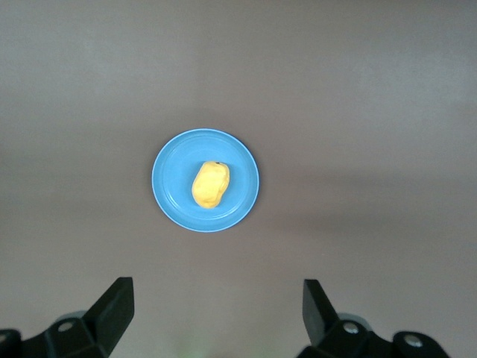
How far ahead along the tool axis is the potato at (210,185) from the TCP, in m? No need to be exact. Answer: 0.35
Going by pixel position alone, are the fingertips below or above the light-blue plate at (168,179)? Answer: below
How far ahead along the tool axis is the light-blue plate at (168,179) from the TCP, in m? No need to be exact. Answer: 0.39
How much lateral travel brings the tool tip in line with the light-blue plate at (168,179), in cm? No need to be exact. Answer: left: 12
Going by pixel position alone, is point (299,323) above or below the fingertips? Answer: below
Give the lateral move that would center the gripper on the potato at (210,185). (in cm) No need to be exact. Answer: left: 4
